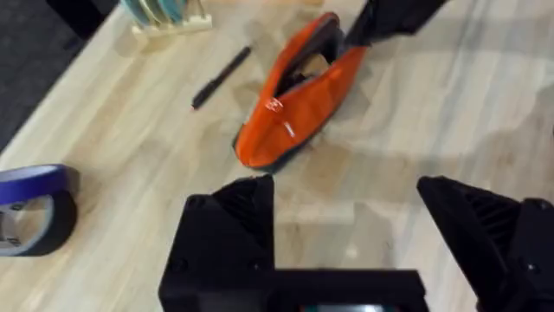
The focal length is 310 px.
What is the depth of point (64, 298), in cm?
39.4
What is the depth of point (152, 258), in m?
0.405
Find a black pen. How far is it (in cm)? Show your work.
Position in the image: (209, 89)
Edge pixels: (192, 106), (250, 47)
Apparent size = sqrt((250 - 192)^2 + (106 - 47)^2) = 83 px
Actual size: about 12.9 cm
Distance from the camera = focal length * actual size / apparent size = 310 * 12.9 / 83 = 48.2 cm
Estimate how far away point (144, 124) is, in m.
0.463
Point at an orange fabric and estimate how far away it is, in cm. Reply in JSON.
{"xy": [281, 126], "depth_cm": 36.9}
